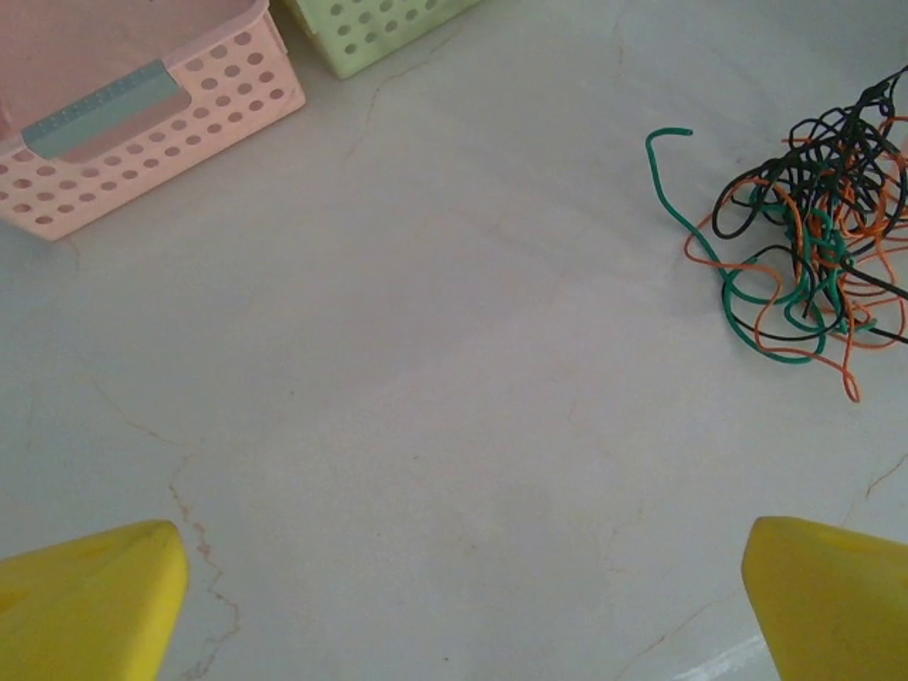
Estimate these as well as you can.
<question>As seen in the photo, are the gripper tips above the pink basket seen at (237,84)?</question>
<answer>no</answer>
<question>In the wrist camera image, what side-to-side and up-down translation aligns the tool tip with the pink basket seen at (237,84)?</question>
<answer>0.129 meters left, then 0.066 meters up</answer>
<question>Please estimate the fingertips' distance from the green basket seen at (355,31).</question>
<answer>approx. 0.335 meters</answer>
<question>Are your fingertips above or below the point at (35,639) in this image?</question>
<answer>above</answer>
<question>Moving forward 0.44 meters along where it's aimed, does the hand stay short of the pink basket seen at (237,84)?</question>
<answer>no</answer>
